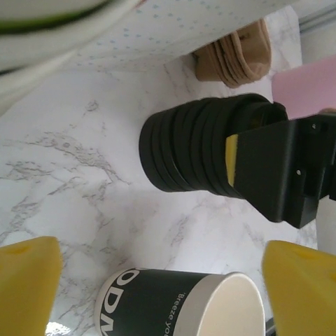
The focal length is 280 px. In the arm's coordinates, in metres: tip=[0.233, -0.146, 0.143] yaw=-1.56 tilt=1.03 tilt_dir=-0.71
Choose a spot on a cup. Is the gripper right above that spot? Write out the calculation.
Cup: at (178, 304)
Spot straight below the gripper: (17, 233)
Error right in the picture ≈ 0.064 m
Error up in the picture ≈ -0.040 m
Picture right, in the arm's axes = (cos(yaw), sin(yaw)) = (cos(-1.56), sin(-1.56)) = (0.011, -1.000)
Picture up, in the arm's axes = (-sin(yaw), cos(yaw)) = (1.000, 0.011)
Move = error right × picture right + error up × picture up = 0.064 × (0.011, -1.000) + (-0.040) × (1.000, 0.011) = (-0.039, -0.064) m
Target = tip + move = (0.233, -0.146) + (-0.039, -0.064) = (0.194, -0.210) m
Length of the move = √((-0.039)² + (-0.064)²) = 0.075 m
Lined up (within 0.02 m)? 0.075 ≥ 0.02, so no
